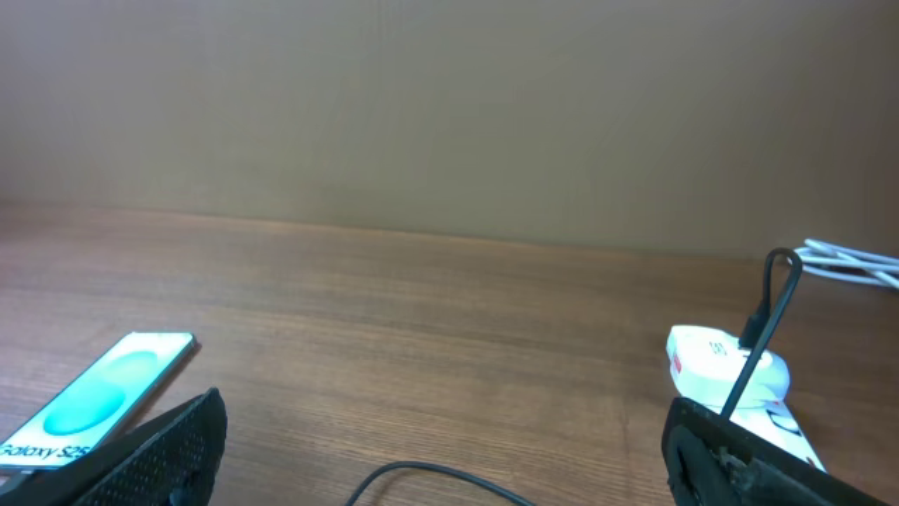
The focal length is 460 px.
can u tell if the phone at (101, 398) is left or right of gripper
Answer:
Left
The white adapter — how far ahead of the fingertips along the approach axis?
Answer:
18.7 cm
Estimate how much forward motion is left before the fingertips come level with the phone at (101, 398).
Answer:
19.1 cm
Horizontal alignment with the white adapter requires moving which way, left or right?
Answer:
Right
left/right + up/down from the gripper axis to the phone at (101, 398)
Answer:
Left 26.1 cm, then down 17.2 cm
